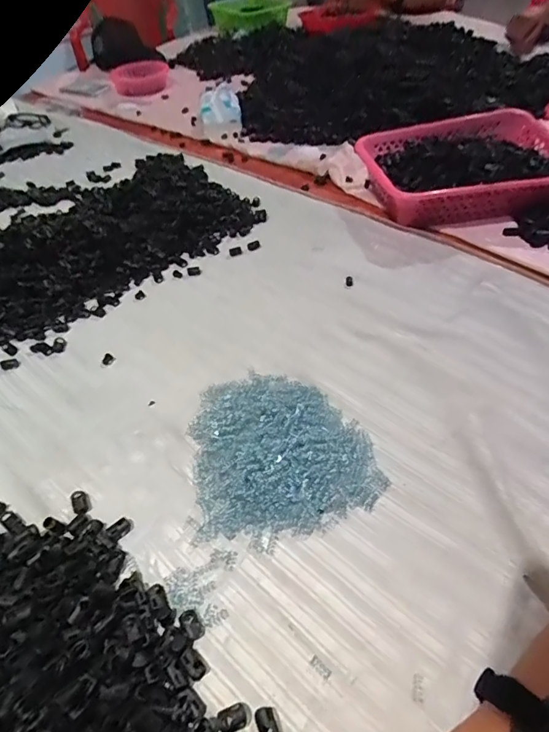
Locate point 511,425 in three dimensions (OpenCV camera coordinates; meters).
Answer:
(0.244, 0.061, 0.465)

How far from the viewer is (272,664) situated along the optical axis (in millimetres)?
335

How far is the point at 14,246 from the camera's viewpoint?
62.9 centimetres

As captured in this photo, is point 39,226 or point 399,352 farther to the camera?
point 39,226

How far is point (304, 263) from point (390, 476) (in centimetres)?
35.3

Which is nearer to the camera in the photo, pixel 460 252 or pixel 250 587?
pixel 250 587

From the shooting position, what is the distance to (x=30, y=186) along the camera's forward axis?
0.889 m

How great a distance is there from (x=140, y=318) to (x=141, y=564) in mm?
332

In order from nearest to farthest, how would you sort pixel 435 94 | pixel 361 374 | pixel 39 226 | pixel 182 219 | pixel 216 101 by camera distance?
pixel 361 374
pixel 39 226
pixel 182 219
pixel 435 94
pixel 216 101

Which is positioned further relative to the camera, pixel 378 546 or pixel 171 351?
pixel 171 351

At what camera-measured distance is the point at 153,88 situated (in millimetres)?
1225

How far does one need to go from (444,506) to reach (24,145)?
113.8 cm

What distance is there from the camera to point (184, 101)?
3.687 feet

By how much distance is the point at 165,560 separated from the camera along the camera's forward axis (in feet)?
1.273

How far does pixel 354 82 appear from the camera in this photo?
100.7 centimetres

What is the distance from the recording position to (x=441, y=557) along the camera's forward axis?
38.0 cm

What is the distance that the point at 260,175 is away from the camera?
86.0 centimetres

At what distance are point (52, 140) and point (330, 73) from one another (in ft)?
2.206

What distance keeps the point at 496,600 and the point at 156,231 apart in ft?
2.073

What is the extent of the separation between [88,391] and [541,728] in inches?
19.34

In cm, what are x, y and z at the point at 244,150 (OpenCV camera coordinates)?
(-6.1, -43.8, 92.0)

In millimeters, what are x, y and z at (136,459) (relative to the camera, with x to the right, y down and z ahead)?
(-140, 95, 460)

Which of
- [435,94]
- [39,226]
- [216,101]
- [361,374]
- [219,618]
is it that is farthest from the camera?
[216,101]
